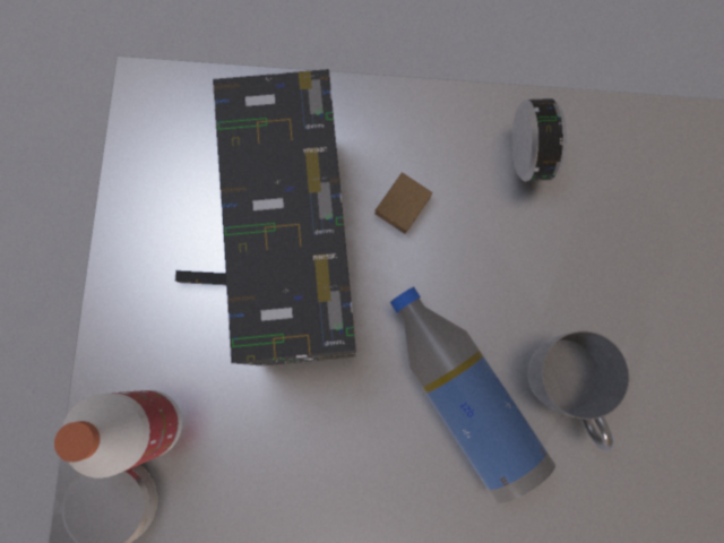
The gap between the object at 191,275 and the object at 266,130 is 17 millimeters.
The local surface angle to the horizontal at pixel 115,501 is 0 degrees.
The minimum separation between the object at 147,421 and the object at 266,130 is 96 millimeters.
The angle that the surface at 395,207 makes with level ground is 0 degrees.
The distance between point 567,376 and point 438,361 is 158 millimeters.
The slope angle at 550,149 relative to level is 33 degrees.
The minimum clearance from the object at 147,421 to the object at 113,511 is 4 millimeters.
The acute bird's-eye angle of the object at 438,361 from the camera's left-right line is 57 degrees.
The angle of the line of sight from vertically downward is 9 degrees.
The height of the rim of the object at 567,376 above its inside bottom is 65 millimeters.
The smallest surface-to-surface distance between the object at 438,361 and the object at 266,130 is 40 millimeters.
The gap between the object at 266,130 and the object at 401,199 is 36 millimeters.
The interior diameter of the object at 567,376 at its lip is 82 millimeters.
